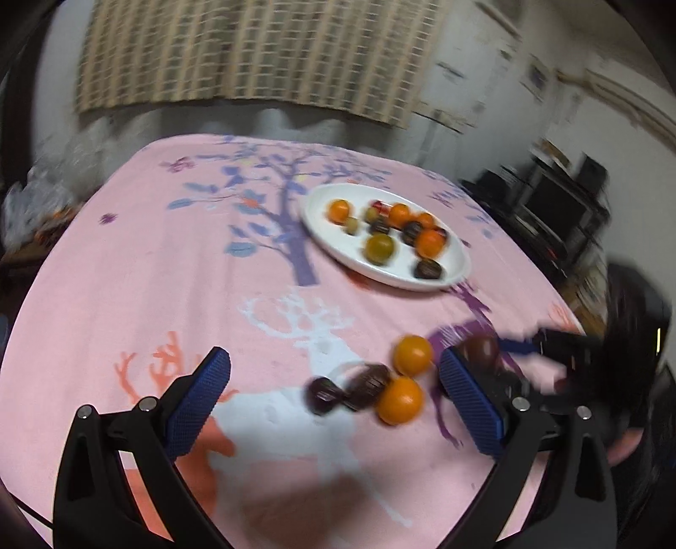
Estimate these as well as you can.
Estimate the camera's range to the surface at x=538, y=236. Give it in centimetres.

98.1

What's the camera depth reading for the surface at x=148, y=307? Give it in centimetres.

19.1

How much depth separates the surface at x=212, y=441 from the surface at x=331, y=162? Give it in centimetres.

41.7

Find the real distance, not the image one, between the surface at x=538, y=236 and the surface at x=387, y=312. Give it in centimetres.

121.0

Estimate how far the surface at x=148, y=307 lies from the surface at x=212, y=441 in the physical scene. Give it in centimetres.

13.2

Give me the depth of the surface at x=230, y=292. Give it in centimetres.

23.6

